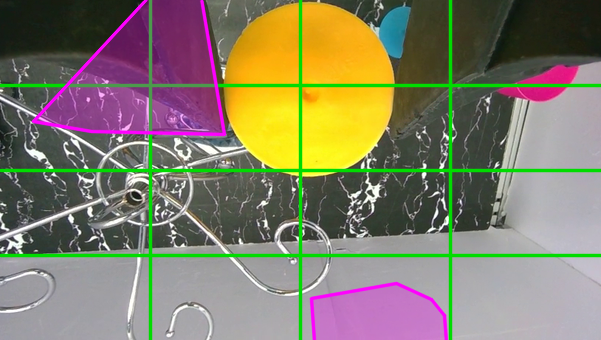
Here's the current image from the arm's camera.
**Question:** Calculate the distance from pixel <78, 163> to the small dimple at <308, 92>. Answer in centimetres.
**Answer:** Approx. 50.5 cm.

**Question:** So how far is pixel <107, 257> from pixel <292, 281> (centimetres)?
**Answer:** Approx. 32.4 cm.

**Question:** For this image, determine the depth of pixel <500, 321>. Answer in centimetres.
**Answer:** Approx. 41.3 cm.

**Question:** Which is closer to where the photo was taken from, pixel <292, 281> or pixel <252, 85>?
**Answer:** Pixel <252, 85>.

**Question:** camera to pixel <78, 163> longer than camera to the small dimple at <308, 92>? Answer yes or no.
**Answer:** Yes.

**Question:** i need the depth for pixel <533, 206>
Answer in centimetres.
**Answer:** Approx. 59.2 cm.

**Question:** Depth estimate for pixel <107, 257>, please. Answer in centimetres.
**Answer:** Approx. 54.6 cm.

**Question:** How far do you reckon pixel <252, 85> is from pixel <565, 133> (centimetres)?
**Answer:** Approx. 60.6 cm.

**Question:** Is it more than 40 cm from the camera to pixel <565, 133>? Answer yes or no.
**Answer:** Yes.

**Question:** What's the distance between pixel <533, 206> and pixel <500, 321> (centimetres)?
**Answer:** Approx. 28.4 cm.

